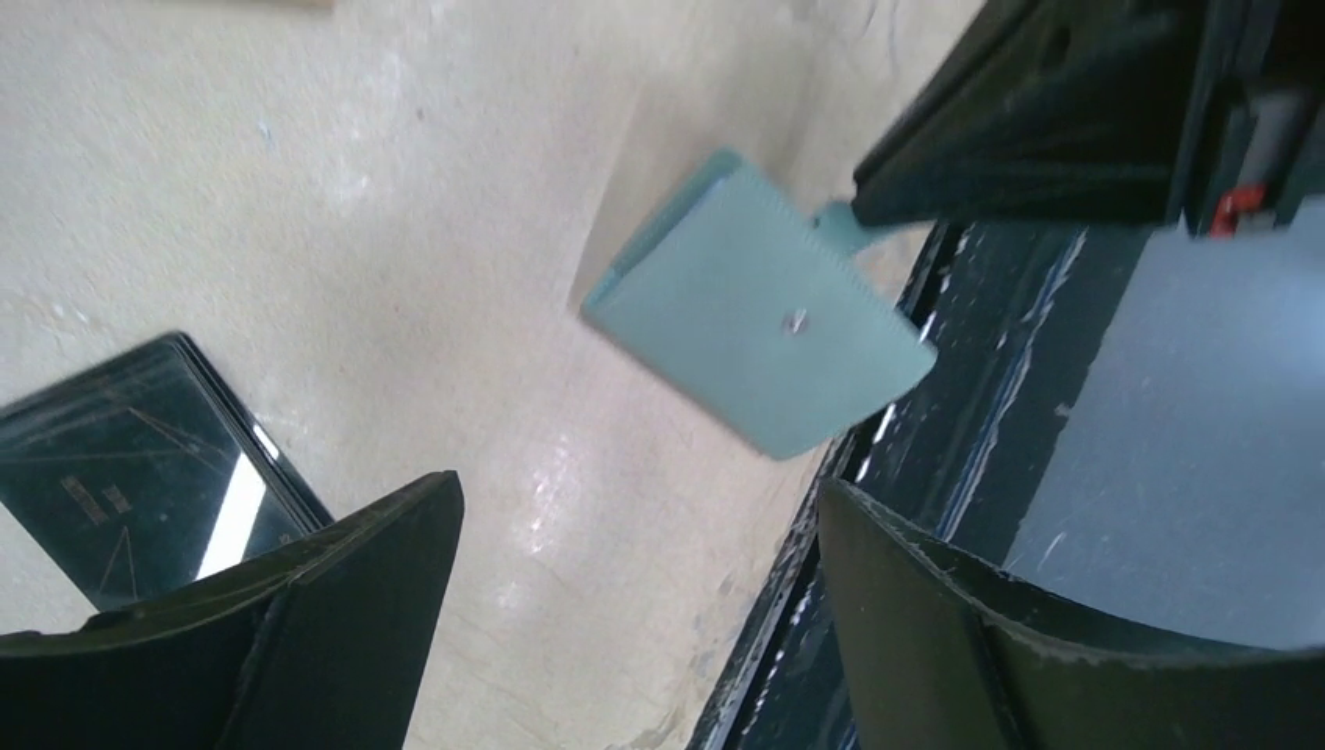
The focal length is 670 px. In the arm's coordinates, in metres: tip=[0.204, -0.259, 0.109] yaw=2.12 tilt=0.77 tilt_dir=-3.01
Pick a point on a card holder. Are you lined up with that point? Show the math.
Card holder: pixel (733, 297)
Where the gripper would land if it went straight down: (544, 406)
Gap right in the image ≈ 0.056 m
Gap up in the image ≈ 0.040 m
Image right, in the arm's axes = (cos(yaw), sin(yaw)) = (cos(2.12), sin(2.12)) = (-0.522, 0.853)
Image up, in the arm's axes = (-sin(yaw), cos(yaw)) = (-0.853, -0.522)
Move = gap right × image right + gap up × image up = 0.056 × (-0.522, 0.853) + 0.040 × (-0.853, -0.522) = (-0.063, 0.027) m
New position = tip + move = (0.204, -0.259) + (-0.063, 0.027) = (0.141, -0.232) m
Length of the move = √((-0.063)² + 0.027²) = 0.069 m
Lined up (within 0.02 m)? 0.069 ≥ 0.02, so no
